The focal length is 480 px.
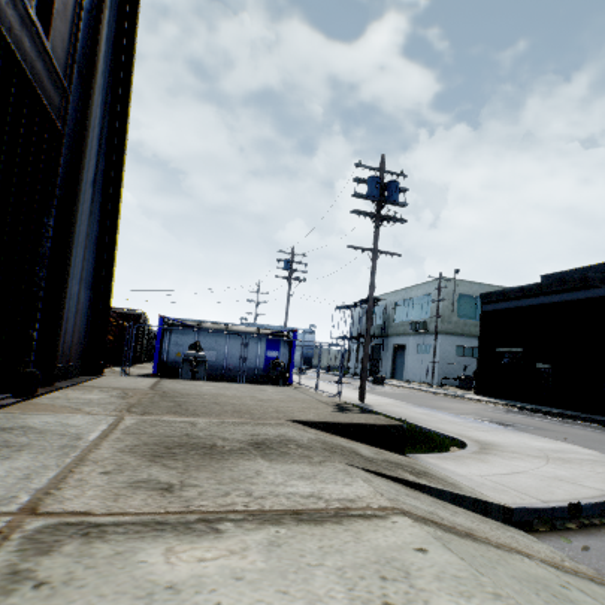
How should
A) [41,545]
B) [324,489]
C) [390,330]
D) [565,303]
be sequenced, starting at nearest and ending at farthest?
[41,545] < [324,489] < [565,303] < [390,330]

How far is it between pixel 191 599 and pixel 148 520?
0.98 m

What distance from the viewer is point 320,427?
25.5 feet

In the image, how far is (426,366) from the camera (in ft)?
144

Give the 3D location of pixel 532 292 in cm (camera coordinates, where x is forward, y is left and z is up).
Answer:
(2711, -1387, 56)

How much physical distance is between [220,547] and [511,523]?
4.08 m

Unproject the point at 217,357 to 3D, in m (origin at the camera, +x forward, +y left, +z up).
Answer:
(24.87, 4.11, -2.90)

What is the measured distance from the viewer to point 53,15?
7.70 m

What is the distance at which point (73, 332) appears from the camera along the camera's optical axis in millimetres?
11926

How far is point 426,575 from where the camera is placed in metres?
2.21

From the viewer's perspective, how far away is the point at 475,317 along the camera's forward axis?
43.2m

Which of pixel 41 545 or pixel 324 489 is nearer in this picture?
pixel 41 545

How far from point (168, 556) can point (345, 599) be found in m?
0.90

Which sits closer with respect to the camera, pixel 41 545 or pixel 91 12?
pixel 41 545

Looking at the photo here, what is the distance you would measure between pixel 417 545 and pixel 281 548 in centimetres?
77

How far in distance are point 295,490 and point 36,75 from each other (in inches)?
270

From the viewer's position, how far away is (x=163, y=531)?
266 cm

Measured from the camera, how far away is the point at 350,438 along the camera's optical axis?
7876 millimetres

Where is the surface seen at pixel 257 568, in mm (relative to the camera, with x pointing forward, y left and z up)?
(2238, 197, -1258)

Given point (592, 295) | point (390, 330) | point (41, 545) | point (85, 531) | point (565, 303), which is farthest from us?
point (390, 330)

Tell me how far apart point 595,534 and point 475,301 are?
40.7 metres

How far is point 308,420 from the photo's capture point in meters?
7.77

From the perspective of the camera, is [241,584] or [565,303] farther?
[565,303]
